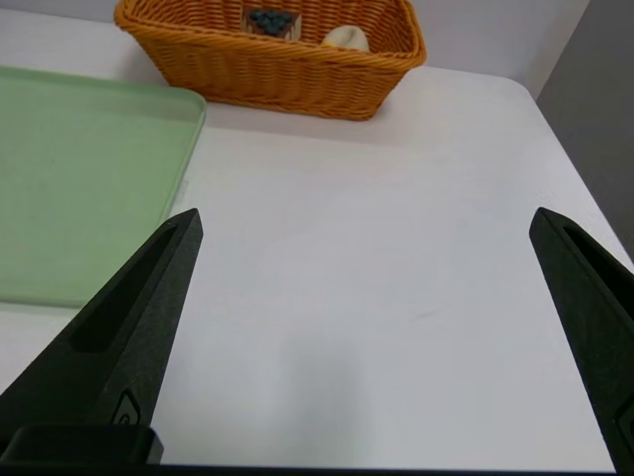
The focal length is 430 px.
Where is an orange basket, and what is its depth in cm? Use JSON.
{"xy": [246, 70], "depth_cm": 41.0}
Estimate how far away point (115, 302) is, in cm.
8.5
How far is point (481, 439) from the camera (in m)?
0.256
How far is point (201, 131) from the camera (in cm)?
41.9
